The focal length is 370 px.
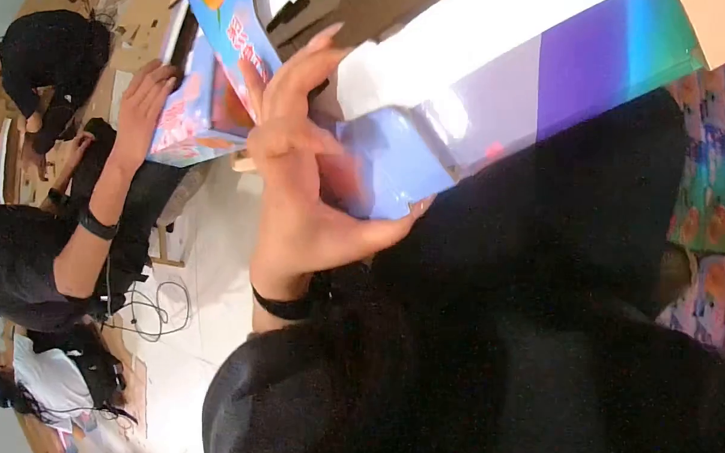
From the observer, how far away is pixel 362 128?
0.203 m

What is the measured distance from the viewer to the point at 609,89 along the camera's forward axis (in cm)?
13.4

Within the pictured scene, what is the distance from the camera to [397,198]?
21.9cm

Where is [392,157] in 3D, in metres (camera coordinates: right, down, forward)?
(0.016, -0.038, 0.203)

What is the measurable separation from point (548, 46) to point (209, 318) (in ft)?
3.920

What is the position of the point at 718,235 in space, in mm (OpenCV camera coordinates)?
(622, 43, 428)

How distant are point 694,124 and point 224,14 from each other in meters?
0.808

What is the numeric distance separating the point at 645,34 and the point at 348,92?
159 millimetres

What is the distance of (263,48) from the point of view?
0.217m

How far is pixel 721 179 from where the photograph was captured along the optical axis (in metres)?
0.414

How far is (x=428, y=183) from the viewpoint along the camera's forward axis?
7.90 inches

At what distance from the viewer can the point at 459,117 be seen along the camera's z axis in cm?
18.0

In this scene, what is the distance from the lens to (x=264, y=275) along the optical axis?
0.264 meters

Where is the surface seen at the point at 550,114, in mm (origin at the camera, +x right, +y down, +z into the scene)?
(90, -54, 156)

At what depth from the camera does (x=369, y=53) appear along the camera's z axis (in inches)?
6.99
